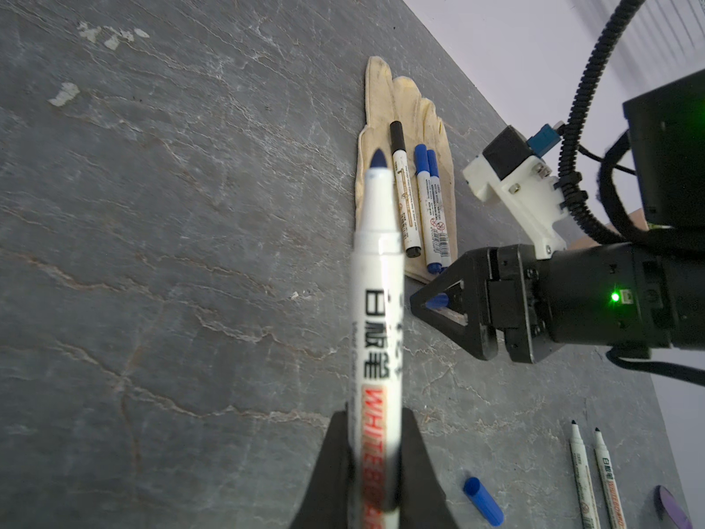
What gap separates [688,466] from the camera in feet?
1.690

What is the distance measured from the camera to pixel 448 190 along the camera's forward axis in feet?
1.124

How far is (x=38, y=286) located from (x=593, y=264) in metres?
0.276

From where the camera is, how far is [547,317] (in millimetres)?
175

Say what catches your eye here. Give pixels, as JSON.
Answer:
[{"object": "bare blue-tipped pen", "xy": [376, 256]}]

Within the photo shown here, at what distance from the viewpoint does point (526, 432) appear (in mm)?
298

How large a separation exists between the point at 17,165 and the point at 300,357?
0.165m

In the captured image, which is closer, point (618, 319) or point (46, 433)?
point (46, 433)

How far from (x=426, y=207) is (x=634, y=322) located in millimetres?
180

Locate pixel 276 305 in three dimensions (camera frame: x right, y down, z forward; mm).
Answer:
(-48, 24, 194)

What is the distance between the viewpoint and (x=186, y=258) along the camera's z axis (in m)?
0.173

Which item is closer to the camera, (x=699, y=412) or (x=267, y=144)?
(x=267, y=144)

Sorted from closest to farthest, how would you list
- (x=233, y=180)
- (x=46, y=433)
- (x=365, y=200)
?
(x=365, y=200)
(x=46, y=433)
(x=233, y=180)

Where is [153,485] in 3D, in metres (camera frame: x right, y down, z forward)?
(-0.088, 0.091, 0.137)

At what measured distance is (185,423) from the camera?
150mm

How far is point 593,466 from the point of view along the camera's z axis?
1.154ft

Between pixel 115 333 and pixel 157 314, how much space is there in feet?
0.059

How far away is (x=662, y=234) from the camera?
0.138 m
